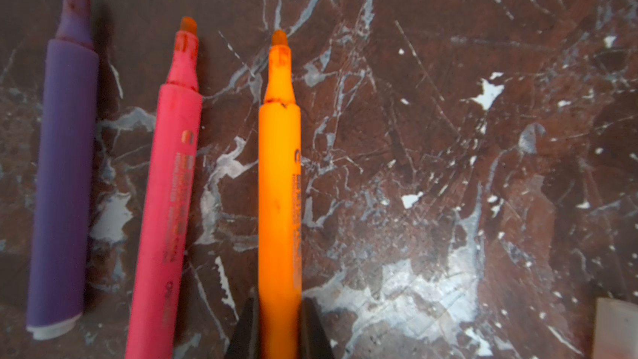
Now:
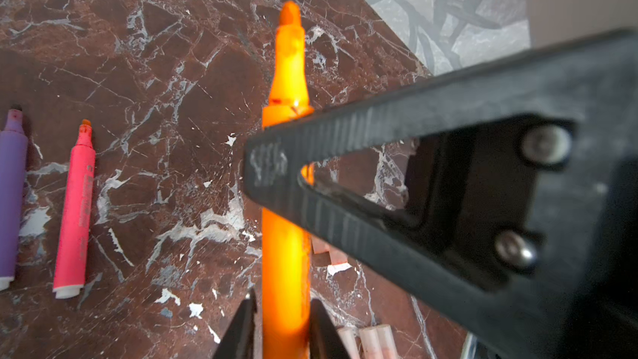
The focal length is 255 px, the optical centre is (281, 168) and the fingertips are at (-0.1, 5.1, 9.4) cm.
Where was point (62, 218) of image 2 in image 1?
[140, 238]
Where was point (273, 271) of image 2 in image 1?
out of view
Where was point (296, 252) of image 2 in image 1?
out of view
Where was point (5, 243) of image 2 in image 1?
[62, 263]
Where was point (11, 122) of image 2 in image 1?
[67, 20]
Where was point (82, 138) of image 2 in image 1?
[177, 66]
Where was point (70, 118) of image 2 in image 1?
[167, 10]
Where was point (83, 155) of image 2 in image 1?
[176, 107]
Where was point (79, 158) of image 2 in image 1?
[170, 116]
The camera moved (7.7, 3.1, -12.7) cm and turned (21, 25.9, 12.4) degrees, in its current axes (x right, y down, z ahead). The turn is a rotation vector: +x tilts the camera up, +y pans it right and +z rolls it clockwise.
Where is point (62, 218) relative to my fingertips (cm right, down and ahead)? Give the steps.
Same point in image 1: (140, 238)
Lens distortion: small
Without the rotation = (140, 238) rotated by (-21, -25.9, -12.4) degrees = (-124, 530)
Shift in y = 530 - 218 = 312 px
Pixels from centre = 530 - 168 = 362 px
Depth = (focal length × move down - pixels from centre × move ahead) / shift = (255 × 3.1 - 362 × (-12.7)) / 312 = (790.5 - (-4597.4)) / 312 = 5387.9 / 312 = 17.3 cm
Right of the camera ≈ -14.9 cm
Down from the camera ≈ 3.2 cm
From the fingertips = (right, down, depth) - fingertips = (-14.9, 3.2, 17.3) - (-0.1, 5.1, 9.4) = (-14.8, -1.9, 7.9) cm
Between the fingers? no
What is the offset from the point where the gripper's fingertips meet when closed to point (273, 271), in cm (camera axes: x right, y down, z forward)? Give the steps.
Same point in image 1: out of view, so can't triangulate
Depth ≈ 8.4 cm
Right of the camera ≈ -0.3 cm
Down from the camera ≈ 3.1 cm
From the fingertips = (right, down, depth) - fingertips = (-0.3, 3.1, 8.4) - (-0.1, 5.1, 9.4) = (-0.2, -2.0, -1.0) cm
Between the fingers? no
